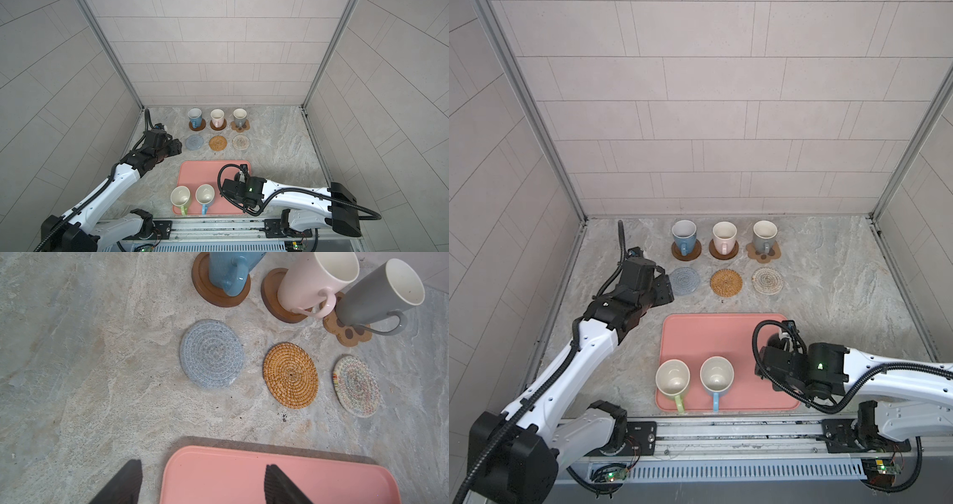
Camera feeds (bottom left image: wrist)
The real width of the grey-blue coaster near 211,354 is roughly 4.2 in.
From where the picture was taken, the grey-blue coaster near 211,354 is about 11.9 in away.
